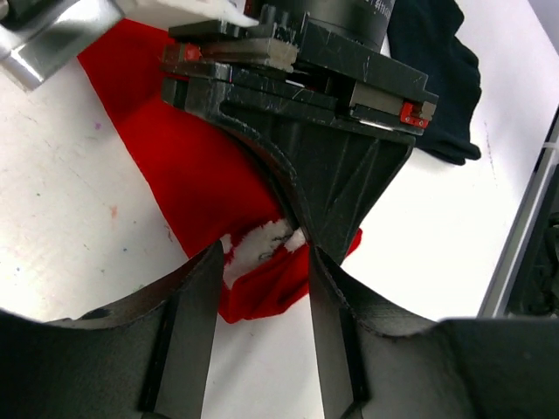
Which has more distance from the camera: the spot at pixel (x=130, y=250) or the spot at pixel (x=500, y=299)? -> The spot at pixel (x=500, y=299).
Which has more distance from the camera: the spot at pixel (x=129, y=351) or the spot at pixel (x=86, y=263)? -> The spot at pixel (x=86, y=263).
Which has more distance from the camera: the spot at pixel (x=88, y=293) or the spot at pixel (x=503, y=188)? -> The spot at pixel (x=503, y=188).
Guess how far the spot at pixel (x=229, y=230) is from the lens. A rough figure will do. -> About 0.18 meters.
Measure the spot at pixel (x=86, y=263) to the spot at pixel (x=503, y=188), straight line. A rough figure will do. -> About 0.35 meters.
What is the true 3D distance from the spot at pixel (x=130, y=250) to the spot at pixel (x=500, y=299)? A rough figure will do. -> About 0.30 meters.
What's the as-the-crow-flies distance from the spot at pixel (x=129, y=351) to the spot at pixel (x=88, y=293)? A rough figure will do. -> About 0.11 meters.
